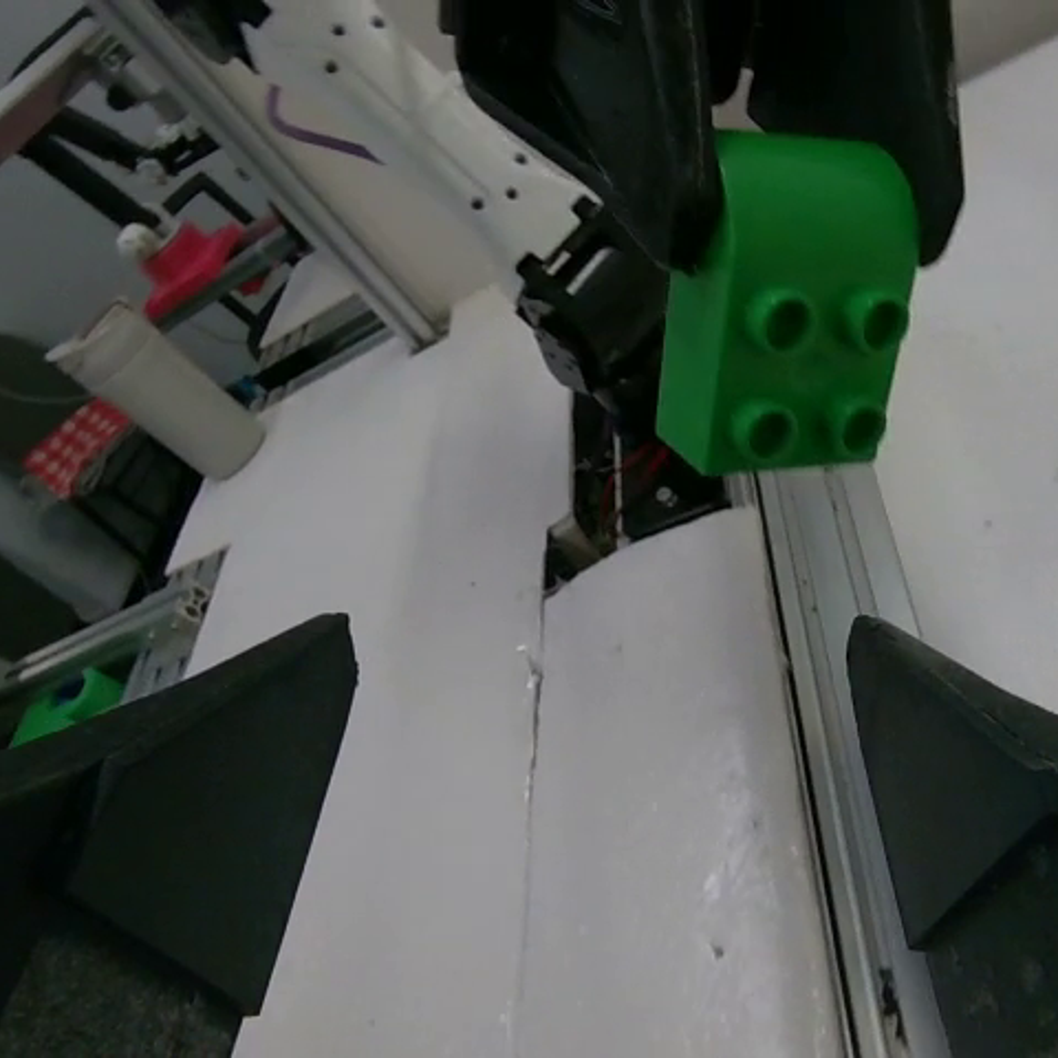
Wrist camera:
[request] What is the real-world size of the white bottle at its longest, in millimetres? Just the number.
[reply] 185
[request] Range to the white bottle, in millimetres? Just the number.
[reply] 824
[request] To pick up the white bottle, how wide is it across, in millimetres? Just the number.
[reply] 78
